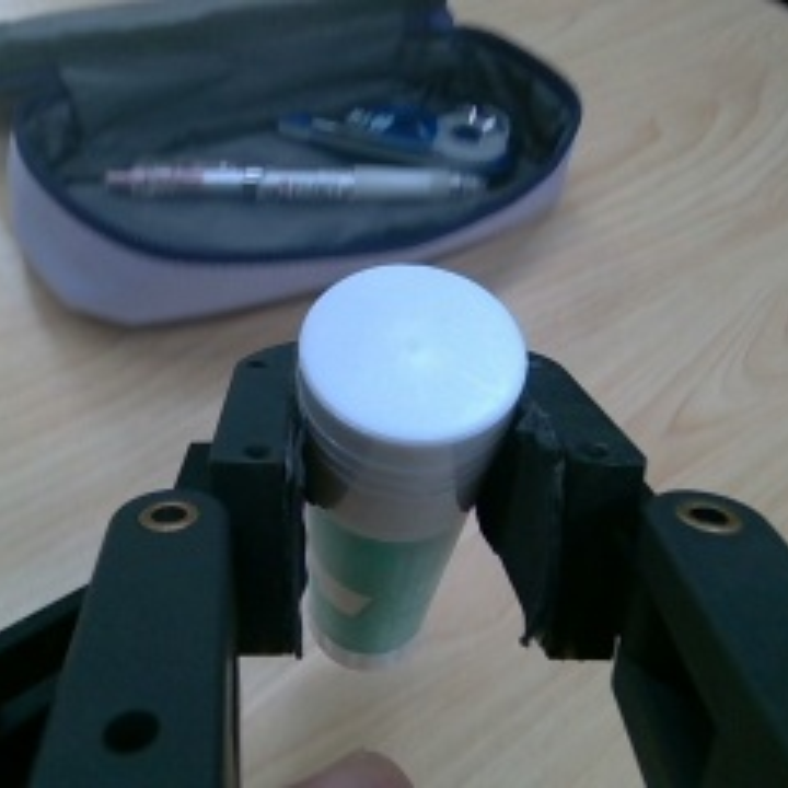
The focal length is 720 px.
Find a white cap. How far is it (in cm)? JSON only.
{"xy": [408, 349], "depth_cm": 9.2}
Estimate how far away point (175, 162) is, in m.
0.284
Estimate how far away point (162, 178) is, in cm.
27.0
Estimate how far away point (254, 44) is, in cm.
29.1
